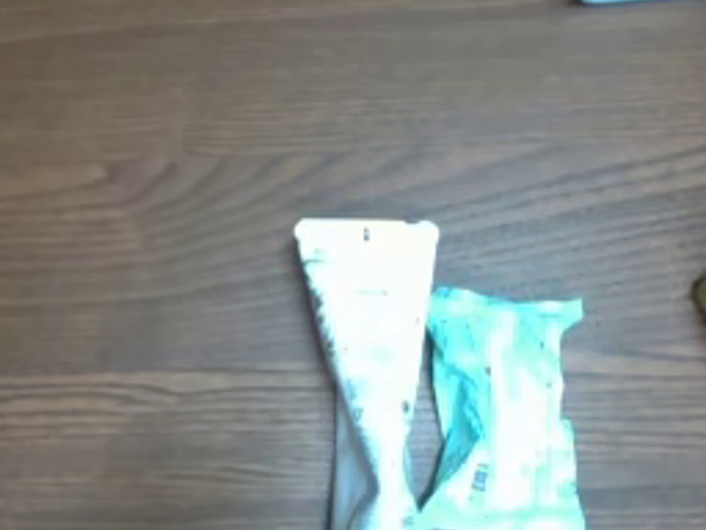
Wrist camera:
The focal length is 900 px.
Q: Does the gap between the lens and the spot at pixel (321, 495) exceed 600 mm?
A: No
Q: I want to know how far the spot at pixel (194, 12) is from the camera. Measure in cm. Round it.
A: About 54 cm
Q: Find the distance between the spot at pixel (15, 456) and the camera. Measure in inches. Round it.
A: About 19 in
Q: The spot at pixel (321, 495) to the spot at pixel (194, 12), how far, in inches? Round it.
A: About 12 in
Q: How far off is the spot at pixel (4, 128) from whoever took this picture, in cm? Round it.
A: About 52 cm
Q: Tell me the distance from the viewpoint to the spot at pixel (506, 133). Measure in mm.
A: About 530 mm
